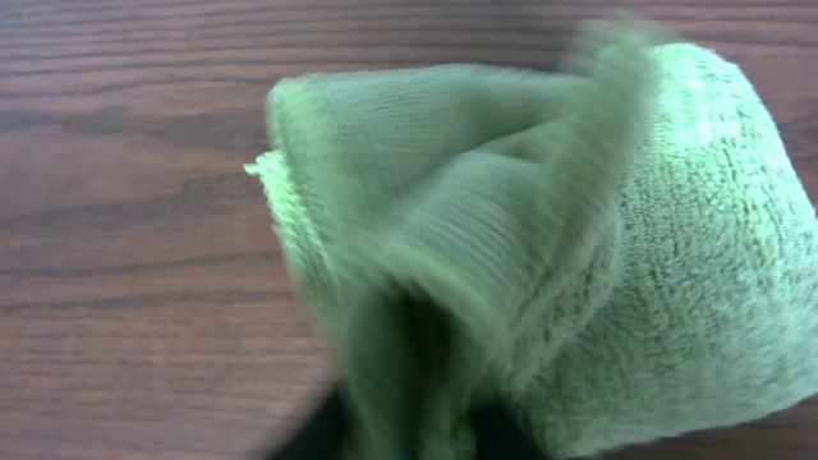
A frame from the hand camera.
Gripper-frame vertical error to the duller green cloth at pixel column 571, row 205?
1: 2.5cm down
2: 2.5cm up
2
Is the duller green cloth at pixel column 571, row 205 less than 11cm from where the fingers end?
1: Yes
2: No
1
